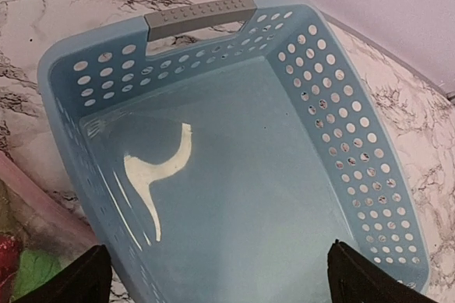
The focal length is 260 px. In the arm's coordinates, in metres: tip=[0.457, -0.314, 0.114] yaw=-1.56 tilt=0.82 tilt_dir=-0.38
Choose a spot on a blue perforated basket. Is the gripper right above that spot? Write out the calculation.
Blue perforated basket: pixel (223, 157)
Where the gripper would land: (169, 239)
Error right in the picture: about 0.043 m
Error up in the picture: about 0.065 m
Picture right, in the arm's axes = (cos(yaw), sin(yaw)) = (cos(-1.56), sin(-1.56)) = (0.011, -1.000)
Picture up, in the arm's axes = (-sin(yaw), cos(yaw)) = (1.000, 0.011)
Move = error right * picture right + error up * picture up = 0.043 * (0.011, -1.000) + 0.065 * (1.000, 0.011) = (0.065, -0.042) m
New position = tip + move = (0.457, -0.314) + (0.065, -0.042) = (0.522, -0.356) m
Length of the move = sqrt(0.065^2 + (-0.042)^2) = 0.077 m
Lined up (within 0.02 m)? 0.077 >= 0.02, so no
